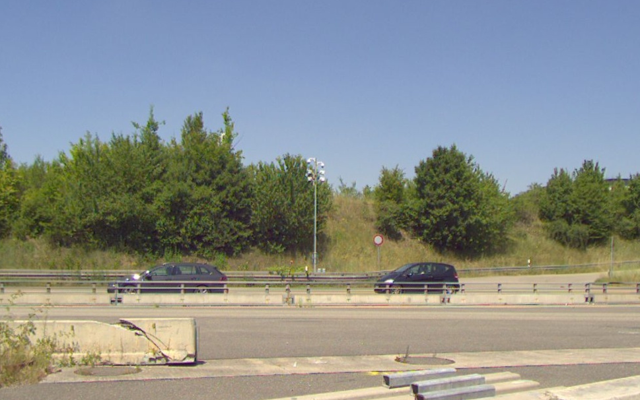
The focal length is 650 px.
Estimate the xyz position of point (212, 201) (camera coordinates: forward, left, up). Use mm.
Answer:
(44189, 7430, -124)

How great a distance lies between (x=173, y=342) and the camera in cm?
768

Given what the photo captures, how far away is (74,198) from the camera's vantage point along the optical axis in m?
42.0

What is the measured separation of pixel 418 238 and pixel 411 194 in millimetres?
4006

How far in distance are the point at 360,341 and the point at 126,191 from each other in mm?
36226

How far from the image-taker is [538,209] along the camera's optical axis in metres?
68.1

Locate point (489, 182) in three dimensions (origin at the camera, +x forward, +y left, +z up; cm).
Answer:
(6095, -1531, 147)

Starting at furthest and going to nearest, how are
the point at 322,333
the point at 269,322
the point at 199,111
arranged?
the point at 199,111 → the point at 269,322 → the point at 322,333

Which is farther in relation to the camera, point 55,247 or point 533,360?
point 55,247

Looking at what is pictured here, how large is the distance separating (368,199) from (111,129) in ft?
82.8

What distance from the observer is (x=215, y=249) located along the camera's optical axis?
44110mm

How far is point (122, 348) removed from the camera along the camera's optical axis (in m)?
7.68

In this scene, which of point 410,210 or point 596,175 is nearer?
point 410,210

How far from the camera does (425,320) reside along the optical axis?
46.7ft

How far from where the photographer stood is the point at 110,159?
43.8 m

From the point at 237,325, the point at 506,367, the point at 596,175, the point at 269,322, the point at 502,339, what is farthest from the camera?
the point at 596,175

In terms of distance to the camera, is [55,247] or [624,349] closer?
[624,349]

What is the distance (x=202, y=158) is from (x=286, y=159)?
6055mm

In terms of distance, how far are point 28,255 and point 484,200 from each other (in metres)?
42.1

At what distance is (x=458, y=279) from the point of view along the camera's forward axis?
2498 cm

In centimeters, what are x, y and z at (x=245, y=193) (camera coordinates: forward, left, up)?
(4638, 540, 47)

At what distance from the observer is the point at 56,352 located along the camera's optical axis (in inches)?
299

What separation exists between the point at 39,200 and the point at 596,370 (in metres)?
41.8
